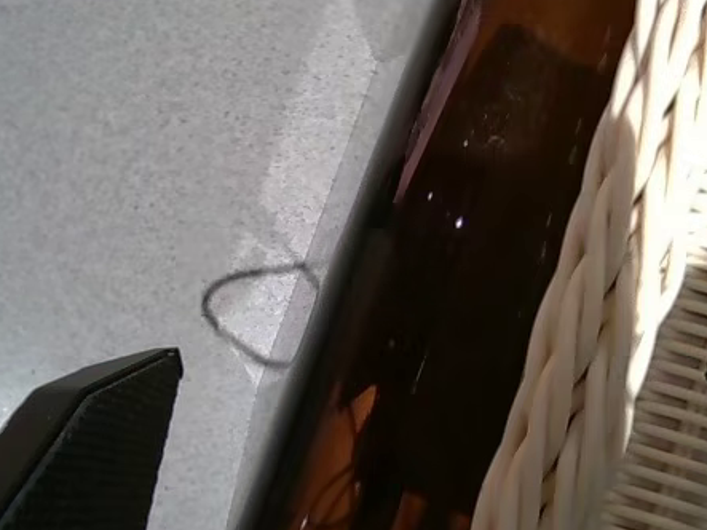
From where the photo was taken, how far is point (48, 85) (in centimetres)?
47.5

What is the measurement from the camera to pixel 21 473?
2.76 inches

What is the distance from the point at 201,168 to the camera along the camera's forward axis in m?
0.47

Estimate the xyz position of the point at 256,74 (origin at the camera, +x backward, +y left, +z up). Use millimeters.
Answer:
(-476, 71, 140)

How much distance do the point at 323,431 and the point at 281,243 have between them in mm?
344

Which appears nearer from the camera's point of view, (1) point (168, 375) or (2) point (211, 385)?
(1) point (168, 375)

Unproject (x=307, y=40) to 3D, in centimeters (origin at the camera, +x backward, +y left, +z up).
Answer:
(-47.9, 3.4, 16.6)

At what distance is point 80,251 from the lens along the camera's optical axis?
0.47 meters

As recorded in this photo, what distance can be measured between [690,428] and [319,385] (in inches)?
3.37

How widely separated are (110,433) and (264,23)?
17.32 inches

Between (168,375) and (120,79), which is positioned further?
(120,79)

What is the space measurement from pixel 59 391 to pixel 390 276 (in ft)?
0.26

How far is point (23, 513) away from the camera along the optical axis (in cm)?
6.7

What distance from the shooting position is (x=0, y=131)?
1.555 feet

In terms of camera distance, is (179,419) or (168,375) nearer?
(168,375)

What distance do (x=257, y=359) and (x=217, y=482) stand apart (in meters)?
0.10

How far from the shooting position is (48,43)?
0.48m

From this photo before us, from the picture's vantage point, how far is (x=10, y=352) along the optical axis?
465 mm

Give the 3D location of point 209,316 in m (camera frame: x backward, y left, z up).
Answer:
(-0.479, 0.109, -0.040)

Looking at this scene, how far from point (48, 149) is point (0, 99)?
0.05m

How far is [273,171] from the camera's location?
1.572 feet
